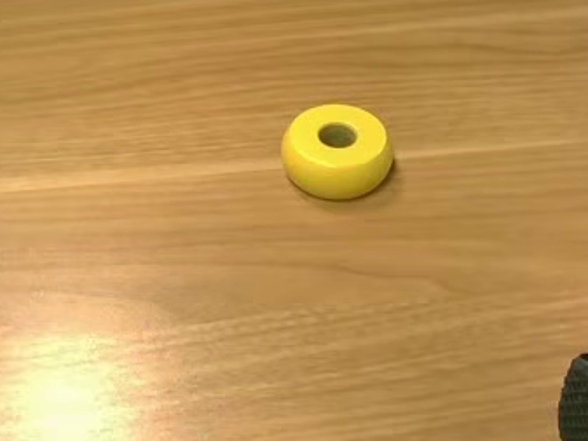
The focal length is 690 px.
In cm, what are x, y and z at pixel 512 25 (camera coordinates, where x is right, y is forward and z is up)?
(12.5, 39.8, 11.3)

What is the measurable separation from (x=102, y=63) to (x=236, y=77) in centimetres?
7.7

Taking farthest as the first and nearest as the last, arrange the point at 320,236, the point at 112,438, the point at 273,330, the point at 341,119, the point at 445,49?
the point at 445,49
the point at 341,119
the point at 320,236
the point at 273,330
the point at 112,438

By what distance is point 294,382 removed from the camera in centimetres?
23.8

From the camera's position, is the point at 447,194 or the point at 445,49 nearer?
the point at 447,194

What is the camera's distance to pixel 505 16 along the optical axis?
405 millimetres

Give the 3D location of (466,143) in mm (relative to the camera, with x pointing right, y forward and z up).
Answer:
(80, 326, 36)

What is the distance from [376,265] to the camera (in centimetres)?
27.5

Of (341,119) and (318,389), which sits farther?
(341,119)

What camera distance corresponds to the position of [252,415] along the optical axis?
230mm

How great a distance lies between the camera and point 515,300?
26.5cm

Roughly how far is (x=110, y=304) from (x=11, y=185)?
8.6 centimetres

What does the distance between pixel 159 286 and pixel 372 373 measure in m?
0.086

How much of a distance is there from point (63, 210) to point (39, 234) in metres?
0.016

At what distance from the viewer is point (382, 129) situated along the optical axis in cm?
30.1

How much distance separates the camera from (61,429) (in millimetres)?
223

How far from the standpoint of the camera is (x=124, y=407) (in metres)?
0.230
